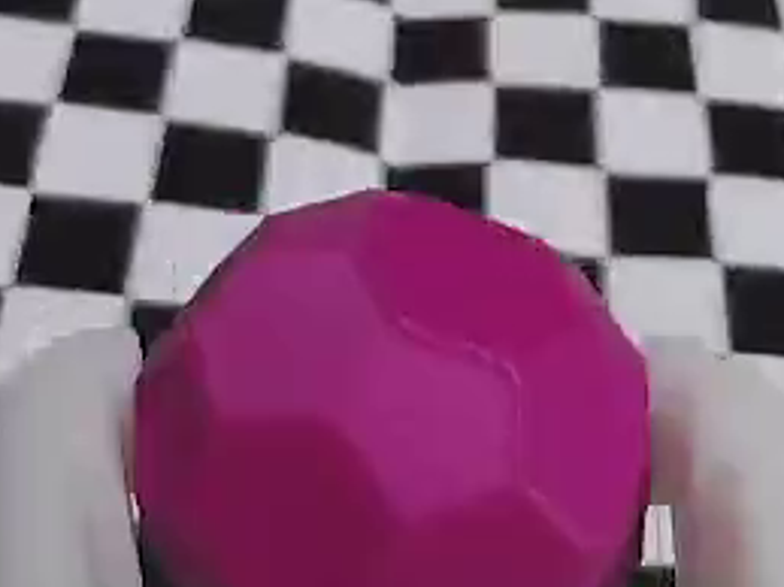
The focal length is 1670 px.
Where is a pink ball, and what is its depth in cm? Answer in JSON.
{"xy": [388, 452], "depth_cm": 10.7}
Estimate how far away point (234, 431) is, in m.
0.111
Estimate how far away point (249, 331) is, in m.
0.114
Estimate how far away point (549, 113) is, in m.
0.312
